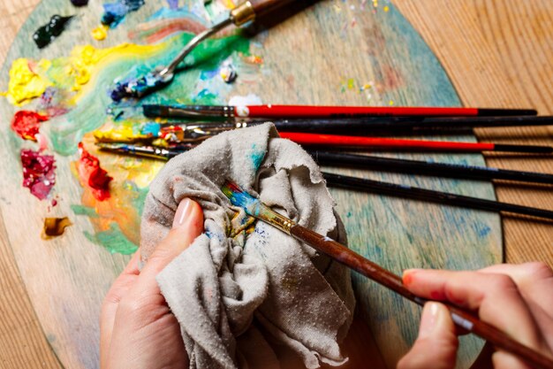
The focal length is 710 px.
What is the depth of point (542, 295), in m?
0.346
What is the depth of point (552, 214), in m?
0.458
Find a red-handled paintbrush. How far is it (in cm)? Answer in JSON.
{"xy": [328, 112], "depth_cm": 47.1}
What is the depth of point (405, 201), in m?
0.462
